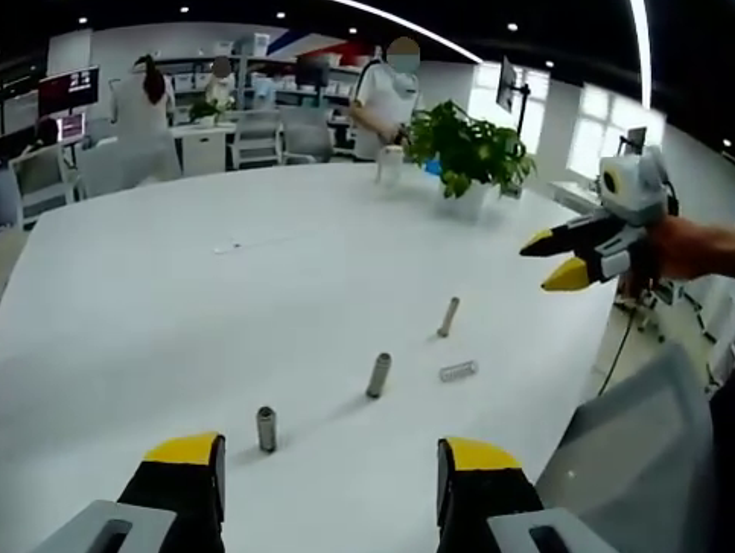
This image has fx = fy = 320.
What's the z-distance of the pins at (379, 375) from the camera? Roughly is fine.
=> Roughly 0.3 m.
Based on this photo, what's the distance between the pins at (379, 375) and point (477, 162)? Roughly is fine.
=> Roughly 0.7 m.
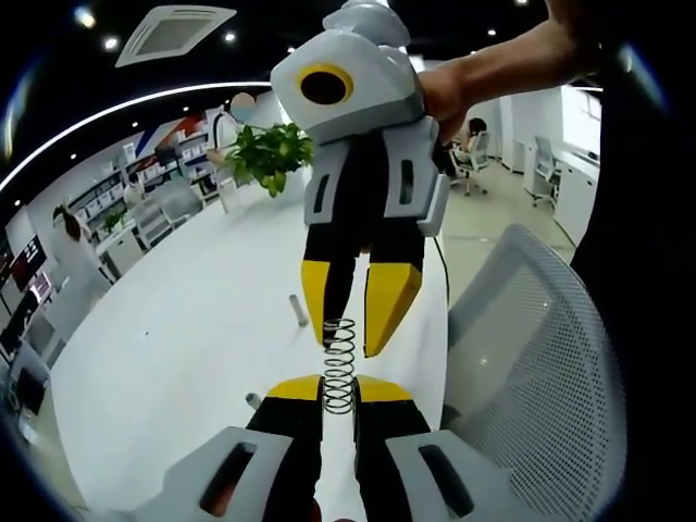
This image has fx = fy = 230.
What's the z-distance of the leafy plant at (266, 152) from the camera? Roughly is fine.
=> Roughly 0.7 m.
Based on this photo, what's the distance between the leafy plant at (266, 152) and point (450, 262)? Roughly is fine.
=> Roughly 1.5 m.
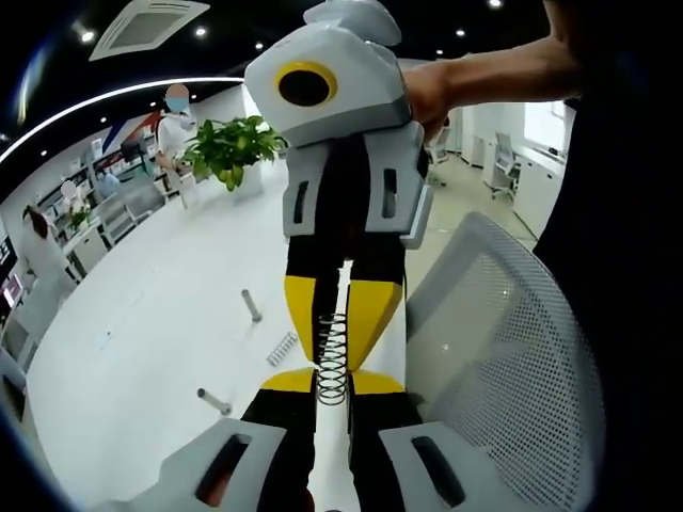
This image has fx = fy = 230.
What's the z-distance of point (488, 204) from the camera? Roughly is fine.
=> Roughly 2.4 m.
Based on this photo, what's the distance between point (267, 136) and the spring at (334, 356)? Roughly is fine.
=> Roughly 0.7 m.
